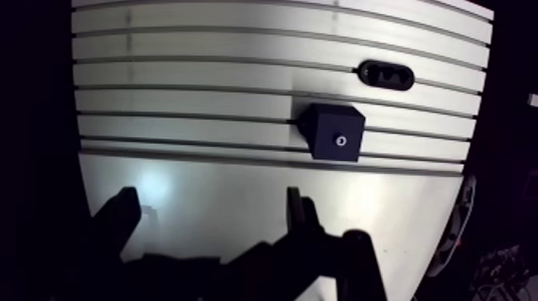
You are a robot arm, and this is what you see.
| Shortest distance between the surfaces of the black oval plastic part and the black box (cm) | 5 |
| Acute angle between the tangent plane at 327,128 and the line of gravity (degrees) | 88 |
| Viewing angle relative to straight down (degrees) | 20 |
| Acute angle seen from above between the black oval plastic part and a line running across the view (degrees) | 5 |
